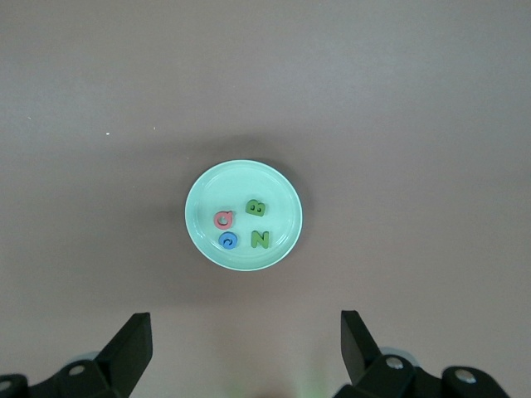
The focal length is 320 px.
Relative to the gripper, the blue blob near 227,240 is on the left.
In the tool frame, the up-or-down offset from the tool line to the green plate near 247,188 is 3.5 centimetres up.
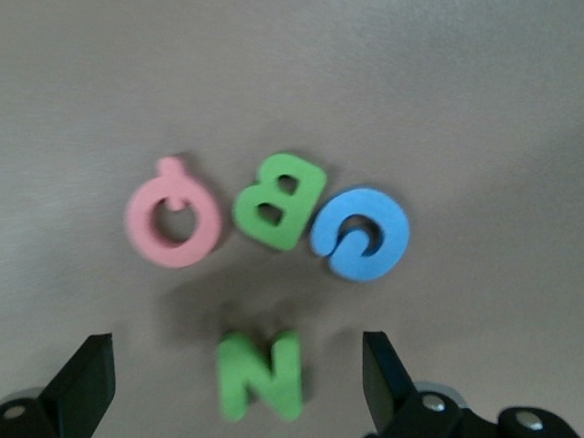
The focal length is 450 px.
Relative to the gripper, the blue blob near 358,262 is on the right.
In the tool frame, the up-or-down offset from the tool line to the blue blob near 358,262 is 3.3 centimetres up.
